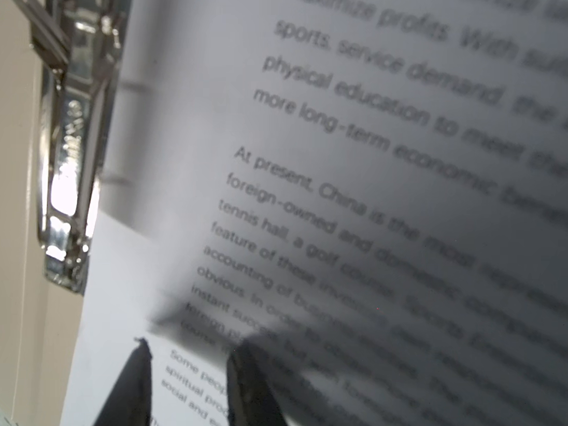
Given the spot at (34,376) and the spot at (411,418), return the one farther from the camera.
the spot at (34,376)

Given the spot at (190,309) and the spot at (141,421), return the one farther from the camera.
the spot at (190,309)

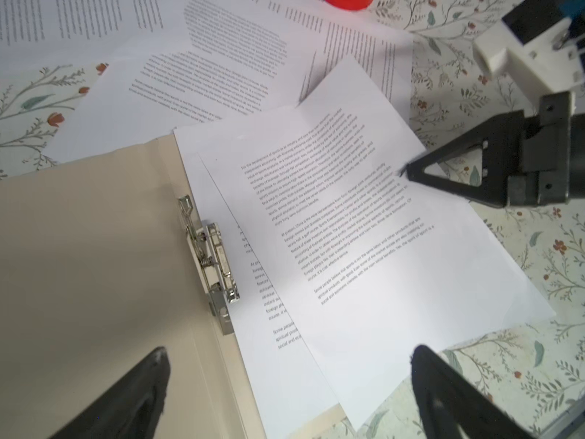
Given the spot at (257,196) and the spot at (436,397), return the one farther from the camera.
the spot at (257,196)

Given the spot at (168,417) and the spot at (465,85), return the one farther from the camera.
the spot at (465,85)

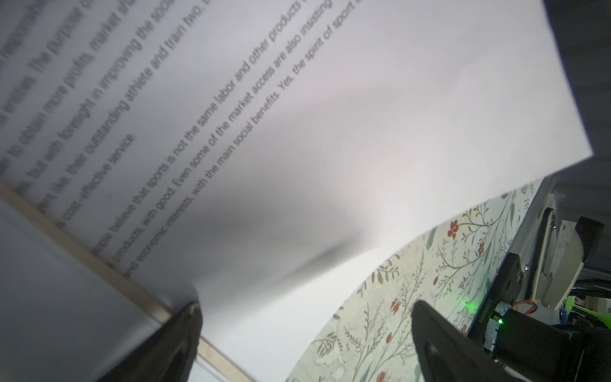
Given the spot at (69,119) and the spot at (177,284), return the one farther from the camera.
the spot at (177,284)

